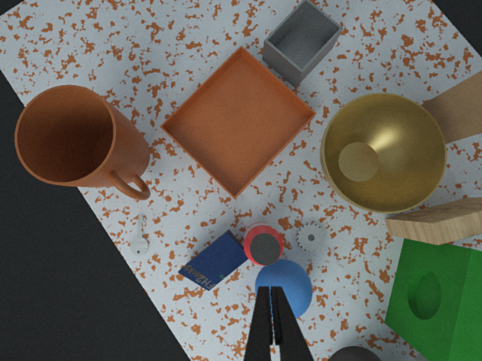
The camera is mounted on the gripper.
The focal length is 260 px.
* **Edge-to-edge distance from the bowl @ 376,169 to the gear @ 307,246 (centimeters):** 5 cm
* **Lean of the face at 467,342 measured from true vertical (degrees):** 90°
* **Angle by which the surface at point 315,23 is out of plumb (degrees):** 0°
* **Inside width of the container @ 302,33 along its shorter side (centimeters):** 6 cm
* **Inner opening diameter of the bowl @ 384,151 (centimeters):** 13 cm
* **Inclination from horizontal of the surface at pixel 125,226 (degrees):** 0°
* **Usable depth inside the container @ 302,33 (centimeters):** 4 cm
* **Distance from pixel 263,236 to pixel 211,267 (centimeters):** 10 cm
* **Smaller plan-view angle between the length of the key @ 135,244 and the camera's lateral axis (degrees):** 79°
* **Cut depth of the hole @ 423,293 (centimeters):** 1 cm
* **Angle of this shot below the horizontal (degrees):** 84°
